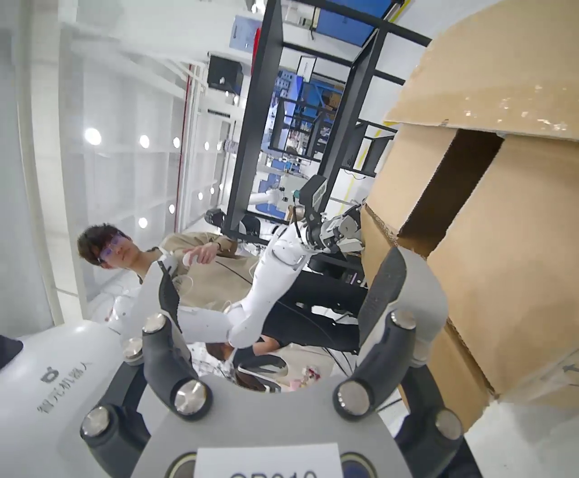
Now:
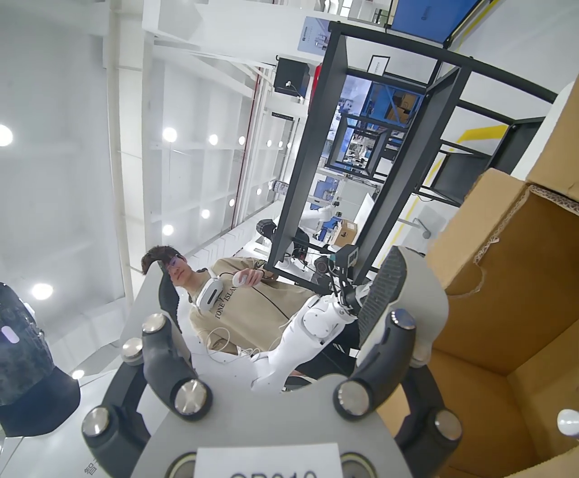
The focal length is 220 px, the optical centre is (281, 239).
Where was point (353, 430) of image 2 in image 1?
on the gripper
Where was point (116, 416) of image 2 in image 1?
on the gripper
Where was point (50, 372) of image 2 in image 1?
out of view
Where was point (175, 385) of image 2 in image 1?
on the gripper
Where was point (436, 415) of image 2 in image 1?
on the gripper
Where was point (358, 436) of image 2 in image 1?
on the gripper
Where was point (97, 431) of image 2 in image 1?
on the gripper
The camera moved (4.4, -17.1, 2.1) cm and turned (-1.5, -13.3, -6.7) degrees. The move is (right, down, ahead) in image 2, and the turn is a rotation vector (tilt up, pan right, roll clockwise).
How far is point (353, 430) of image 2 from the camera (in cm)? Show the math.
Match in image 1: it moves with the camera, so can't triangulate
Depth ~ 5.1 cm
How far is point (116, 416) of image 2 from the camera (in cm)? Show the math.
Match in image 1: it moves with the camera, so can't triangulate
Depth ~ 6.1 cm
